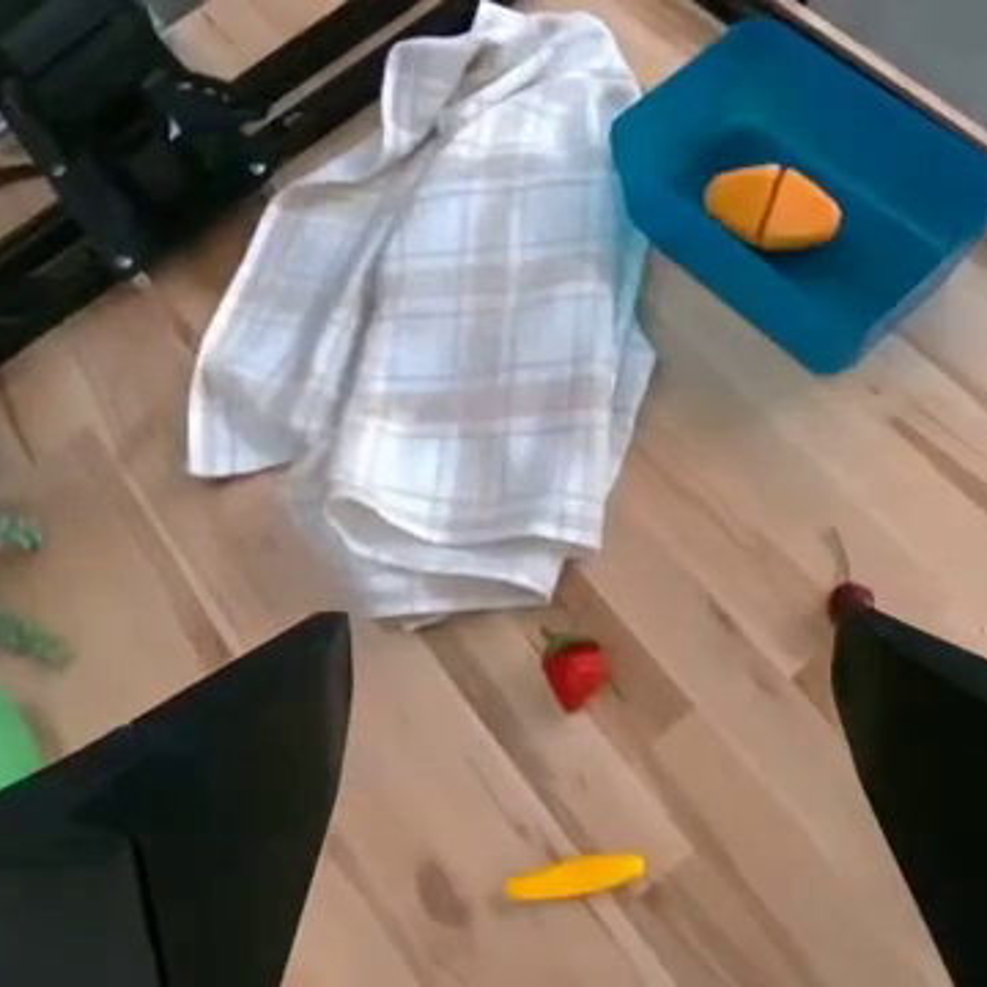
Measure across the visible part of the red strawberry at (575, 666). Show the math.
True size ≈ 3.6 cm
Endpoints: (575, 637), (575, 711)
Apparent size = 711 - 637 = 74 px
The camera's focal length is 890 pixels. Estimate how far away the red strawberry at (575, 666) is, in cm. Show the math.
Distance from the camera = focal length · true size / apparent size = 890 · 3.6 / 74 = 43.3 cm
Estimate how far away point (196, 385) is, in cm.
54.1
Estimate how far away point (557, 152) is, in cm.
54.2
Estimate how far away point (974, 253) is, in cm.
50.7
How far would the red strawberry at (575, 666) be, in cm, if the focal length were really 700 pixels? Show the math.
Distance from the camera = focal length · true size / apparent size = 700 · 3.6 / 74 = 34.1 cm
